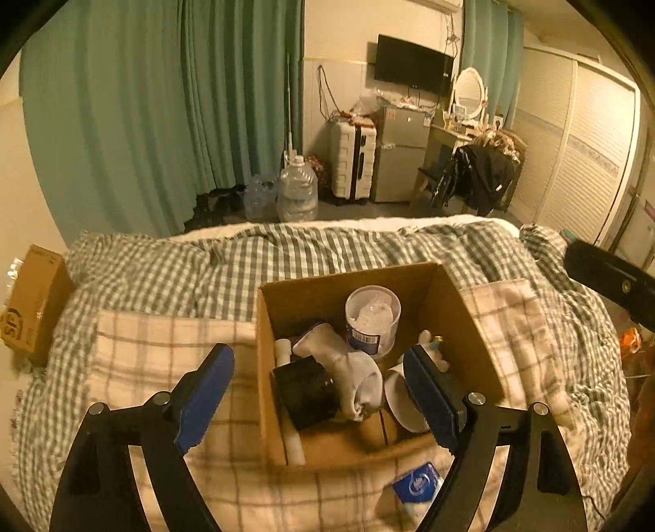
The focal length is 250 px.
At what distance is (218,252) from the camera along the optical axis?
0.41 metres

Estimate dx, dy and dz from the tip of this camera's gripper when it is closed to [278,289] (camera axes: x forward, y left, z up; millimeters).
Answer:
(133, 41, 24)

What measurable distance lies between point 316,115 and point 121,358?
207.0 centimetres

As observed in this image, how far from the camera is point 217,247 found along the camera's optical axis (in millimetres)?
414

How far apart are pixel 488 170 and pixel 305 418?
4.606 feet

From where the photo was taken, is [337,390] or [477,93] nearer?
[337,390]

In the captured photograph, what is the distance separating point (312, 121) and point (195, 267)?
6.136 ft

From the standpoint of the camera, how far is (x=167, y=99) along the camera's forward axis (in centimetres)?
109.5

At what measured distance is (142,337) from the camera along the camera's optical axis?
0.919 feet

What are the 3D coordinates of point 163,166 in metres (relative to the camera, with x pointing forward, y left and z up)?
(1.185, 0.923, 0.679)

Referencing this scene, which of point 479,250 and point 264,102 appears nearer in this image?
point 479,250

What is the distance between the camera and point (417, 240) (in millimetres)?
448

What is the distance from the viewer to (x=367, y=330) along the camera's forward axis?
254mm

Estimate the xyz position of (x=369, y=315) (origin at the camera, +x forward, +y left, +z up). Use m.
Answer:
(0.263, -0.054, -0.038)

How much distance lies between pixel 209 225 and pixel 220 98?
1.05 meters

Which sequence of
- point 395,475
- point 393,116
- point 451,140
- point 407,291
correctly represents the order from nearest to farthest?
point 395,475 → point 407,291 → point 393,116 → point 451,140

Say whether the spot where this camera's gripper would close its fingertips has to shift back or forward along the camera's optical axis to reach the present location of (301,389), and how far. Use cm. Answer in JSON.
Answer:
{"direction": "forward", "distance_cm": 9.0}

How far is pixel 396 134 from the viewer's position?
153.4 cm

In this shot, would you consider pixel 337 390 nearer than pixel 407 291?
Yes

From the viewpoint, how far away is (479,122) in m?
1.68

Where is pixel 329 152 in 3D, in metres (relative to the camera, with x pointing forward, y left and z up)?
(1.844, -0.095, 1.027)

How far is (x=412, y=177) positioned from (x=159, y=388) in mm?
2049

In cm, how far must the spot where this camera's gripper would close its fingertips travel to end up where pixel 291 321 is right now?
17.6

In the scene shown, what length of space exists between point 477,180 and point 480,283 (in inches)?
41.50

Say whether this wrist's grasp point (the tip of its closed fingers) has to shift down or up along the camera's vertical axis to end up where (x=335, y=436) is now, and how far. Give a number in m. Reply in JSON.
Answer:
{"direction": "down", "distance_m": 0.138}

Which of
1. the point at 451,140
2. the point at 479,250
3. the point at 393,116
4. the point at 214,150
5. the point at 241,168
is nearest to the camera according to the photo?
the point at 479,250

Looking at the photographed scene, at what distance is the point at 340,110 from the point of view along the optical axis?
1.69m
